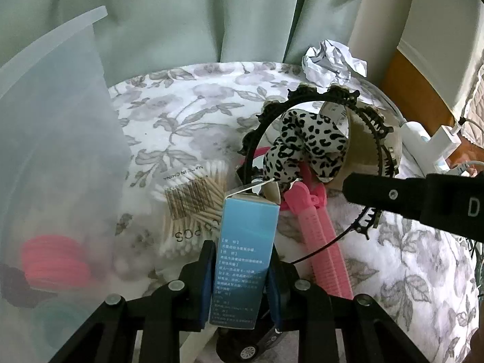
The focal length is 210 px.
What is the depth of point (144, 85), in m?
0.29
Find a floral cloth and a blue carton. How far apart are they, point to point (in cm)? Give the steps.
Floral cloth: pixel (192, 113), depth ≈ 24.8 cm
Blue carton: pixel (249, 217), depth ≈ 9.2 cm
Gap across the image ≈ 12.7 cm
Depth gap = 24.8 - 9.2 = 15.6 cm
Distance = √(gap across the image² + depth gap²) = √(12.7² + 15.6²) = 20.1 cm
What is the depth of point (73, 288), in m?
0.09
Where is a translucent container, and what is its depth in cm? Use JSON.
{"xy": [62, 181], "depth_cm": 9.1}
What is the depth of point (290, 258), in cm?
15.5
